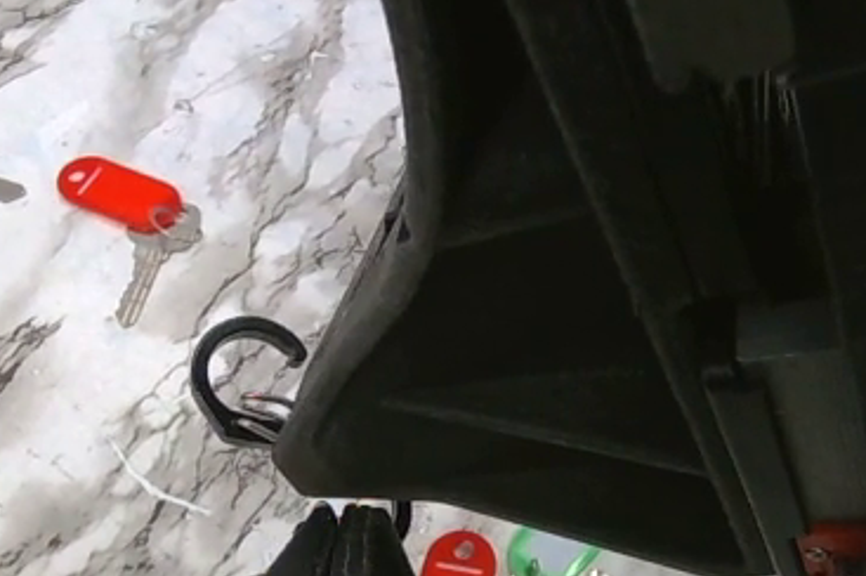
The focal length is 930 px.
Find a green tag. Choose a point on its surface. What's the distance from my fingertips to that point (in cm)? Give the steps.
Where the fingertips would meet: pixel (343, 529), depth: about 14.9 cm
Green tag: pixel (546, 565), depth: about 28.3 cm
Ahead = object depth - fingertip depth = 28.3 - 14.9 = 13.4 cm
Right of the fingertips: about 5.5 cm
Down from the fingertips: about 2.8 cm
Total distance = sqrt(ahead^2 + right^2 + down^2) = sqrt(13.4^2 + 5.5^2 + 2.8^2) = 14.8 cm
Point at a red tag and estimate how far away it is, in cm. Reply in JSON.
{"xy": [100, 187], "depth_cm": 33.6}
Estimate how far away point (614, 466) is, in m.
0.127
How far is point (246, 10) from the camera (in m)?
0.380
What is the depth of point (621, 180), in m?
0.071
